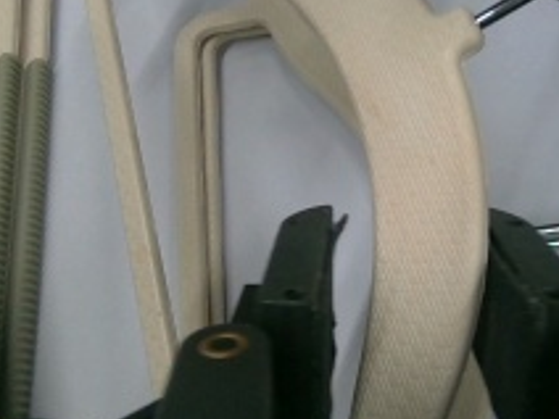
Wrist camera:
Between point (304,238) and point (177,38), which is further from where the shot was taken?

Point (177,38), by depth.

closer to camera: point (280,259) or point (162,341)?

Point (280,259), I think.

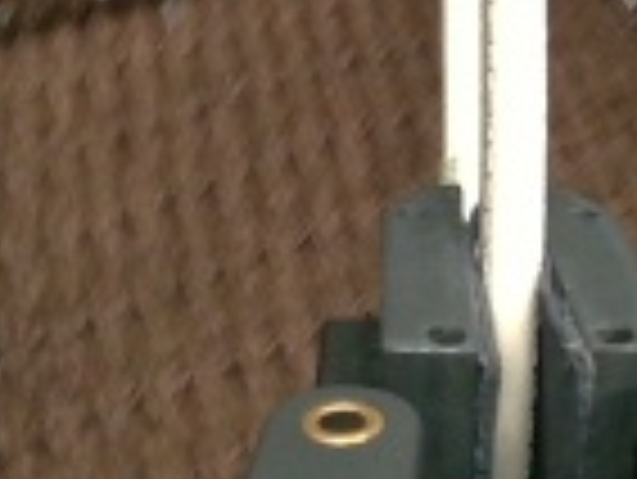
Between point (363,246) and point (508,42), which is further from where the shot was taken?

Point (363,246), by depth.

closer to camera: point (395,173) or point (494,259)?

Point (494,259), I think.

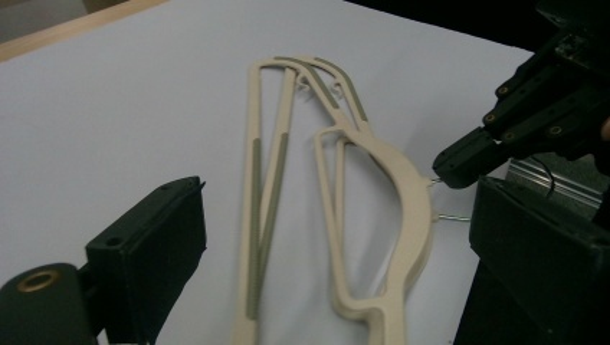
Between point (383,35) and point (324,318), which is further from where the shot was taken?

Point (383,35), by depth.

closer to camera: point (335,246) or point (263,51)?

Point (335,246), I think.

